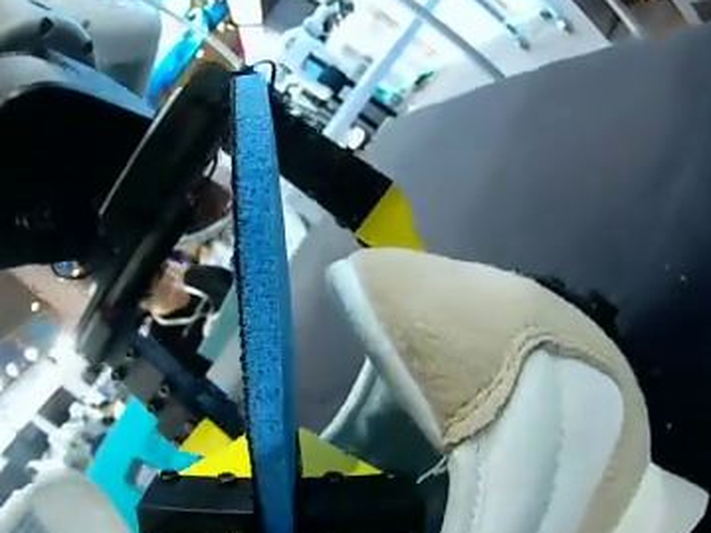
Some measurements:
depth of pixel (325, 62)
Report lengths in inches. Roughly 114.4 in.
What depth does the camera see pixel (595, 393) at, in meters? Roughly 0.069 m.
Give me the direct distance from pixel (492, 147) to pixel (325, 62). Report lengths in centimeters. Roughly 293.3 cm.
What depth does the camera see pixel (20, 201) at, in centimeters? Roughly 9.1 cm.
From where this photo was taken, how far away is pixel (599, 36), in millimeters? Roughly 1528 mm.
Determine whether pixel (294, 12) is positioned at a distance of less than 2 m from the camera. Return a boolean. False
